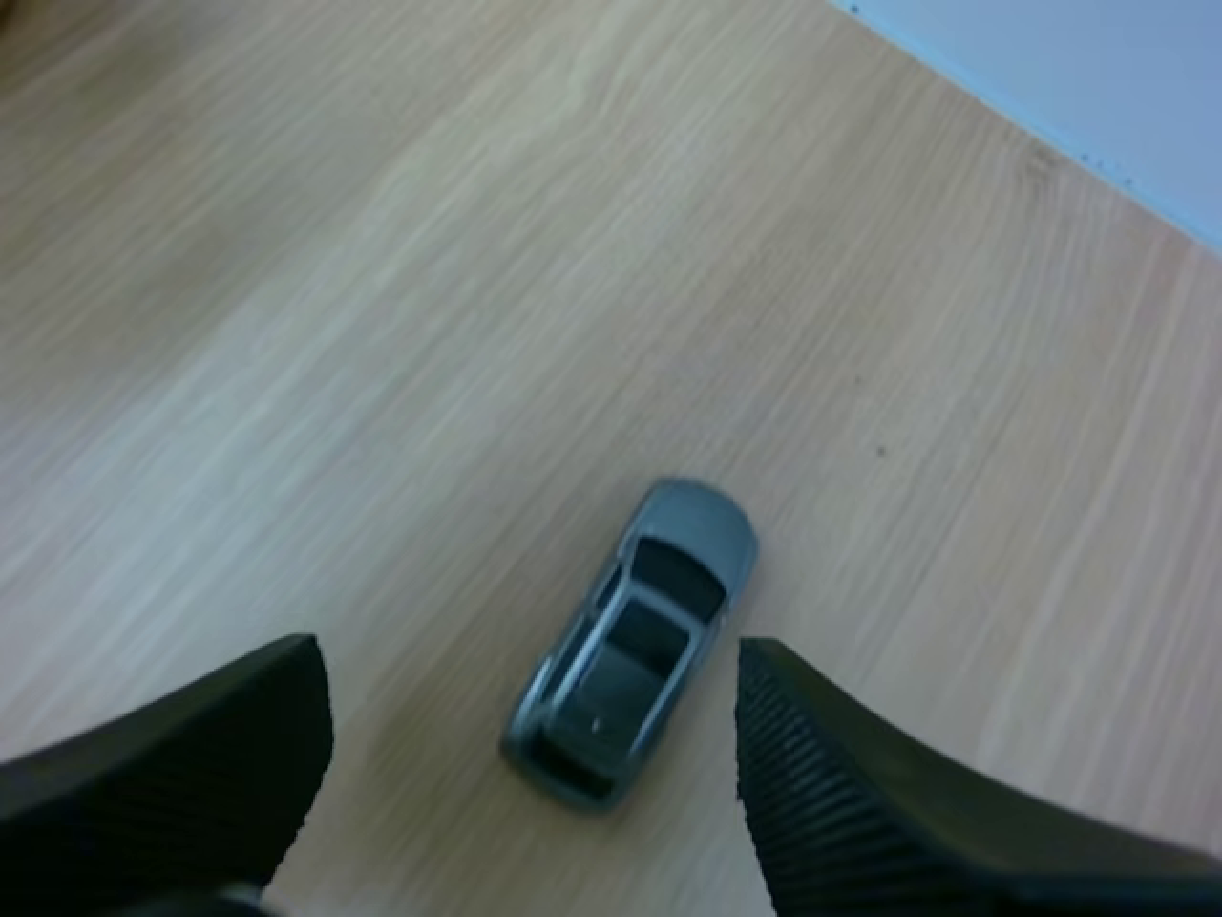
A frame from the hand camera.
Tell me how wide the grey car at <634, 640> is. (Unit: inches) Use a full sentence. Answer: The real width of the grey car at <634, 640> is roughly 0.9 inches.
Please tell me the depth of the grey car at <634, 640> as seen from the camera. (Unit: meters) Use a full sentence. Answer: The z-distance from the camera to the grey car at <634, 640> is 0.134 meters.
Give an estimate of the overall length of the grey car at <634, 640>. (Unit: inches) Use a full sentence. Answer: The overall length of the grey car at <634, 640> works out to 2.6 inches.
